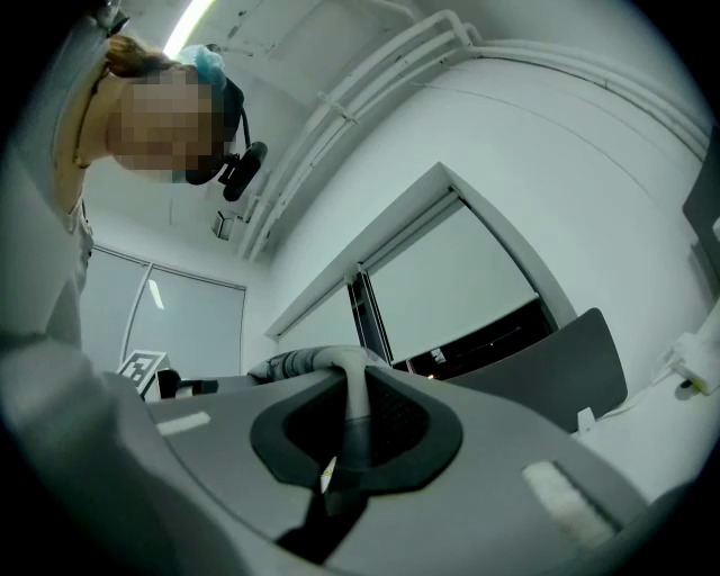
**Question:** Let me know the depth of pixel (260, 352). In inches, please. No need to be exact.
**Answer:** 61 inches

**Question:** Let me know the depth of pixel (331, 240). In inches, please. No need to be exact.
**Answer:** 43 inches

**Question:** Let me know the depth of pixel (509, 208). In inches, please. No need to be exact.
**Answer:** 16 inches

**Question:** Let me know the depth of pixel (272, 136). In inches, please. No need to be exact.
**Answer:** 59 inches

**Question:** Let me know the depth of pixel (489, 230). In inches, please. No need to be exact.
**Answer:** 24 inches

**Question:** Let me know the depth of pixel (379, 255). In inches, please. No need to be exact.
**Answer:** 39 inches

